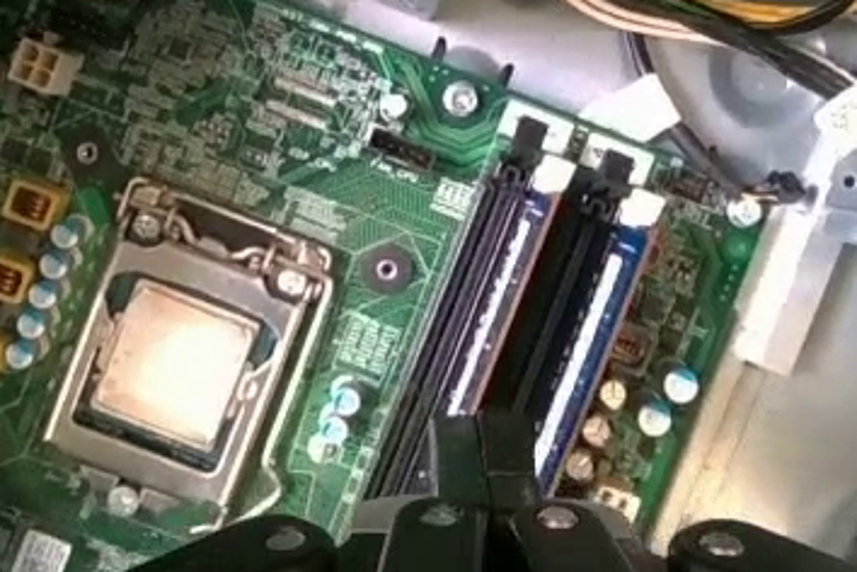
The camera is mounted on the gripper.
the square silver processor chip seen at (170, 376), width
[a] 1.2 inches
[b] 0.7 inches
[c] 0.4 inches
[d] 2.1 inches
[a]
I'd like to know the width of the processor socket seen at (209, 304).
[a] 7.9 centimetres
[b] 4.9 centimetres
[b]
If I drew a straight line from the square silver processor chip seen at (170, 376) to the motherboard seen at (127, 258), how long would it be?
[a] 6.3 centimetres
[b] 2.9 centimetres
[b]
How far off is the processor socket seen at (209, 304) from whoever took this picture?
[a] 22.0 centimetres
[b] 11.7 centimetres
[a]
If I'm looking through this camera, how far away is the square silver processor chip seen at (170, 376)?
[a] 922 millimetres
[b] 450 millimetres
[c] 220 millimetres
[c]
